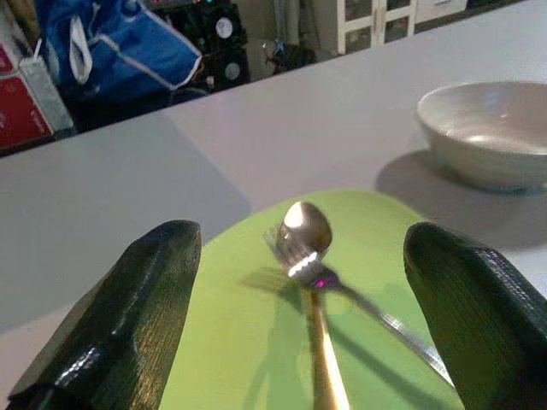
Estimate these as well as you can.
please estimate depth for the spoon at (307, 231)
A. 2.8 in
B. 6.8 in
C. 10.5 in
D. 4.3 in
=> C
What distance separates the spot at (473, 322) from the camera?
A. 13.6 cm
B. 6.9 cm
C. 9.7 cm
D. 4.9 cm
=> B
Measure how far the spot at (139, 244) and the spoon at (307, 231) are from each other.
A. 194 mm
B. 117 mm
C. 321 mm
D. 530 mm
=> A
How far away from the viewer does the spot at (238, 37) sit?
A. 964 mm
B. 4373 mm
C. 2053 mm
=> A
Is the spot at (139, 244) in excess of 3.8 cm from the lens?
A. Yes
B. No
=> A
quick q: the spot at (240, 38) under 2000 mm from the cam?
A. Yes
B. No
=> A
